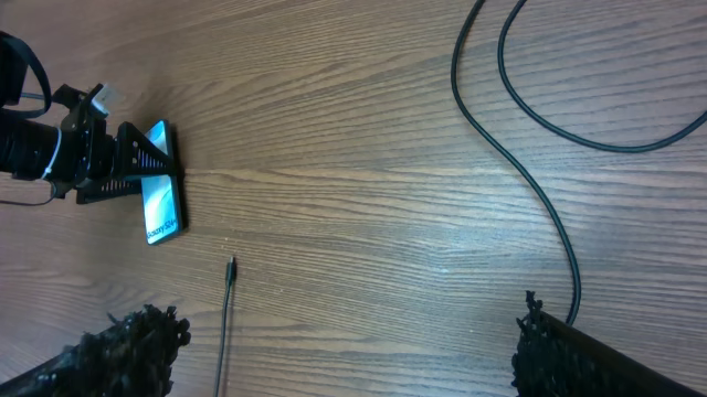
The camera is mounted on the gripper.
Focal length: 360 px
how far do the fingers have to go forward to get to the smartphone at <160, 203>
The smartphone at <160, 203> is 34.3 cm ahead.
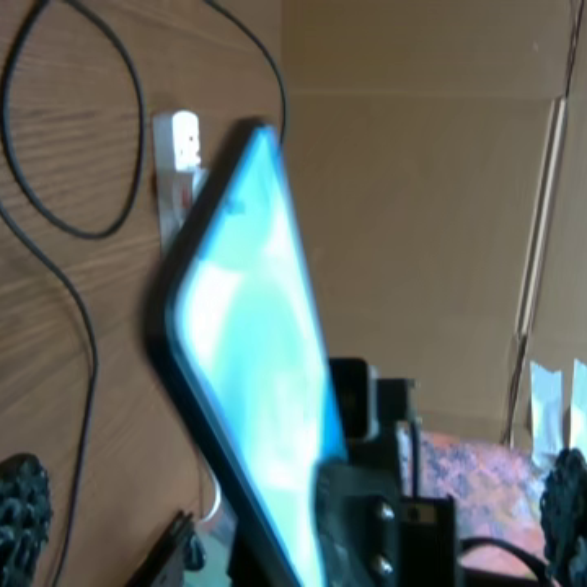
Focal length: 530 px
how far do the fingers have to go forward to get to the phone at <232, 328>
The phone at <232, 328> is 2.9 cm ahead.
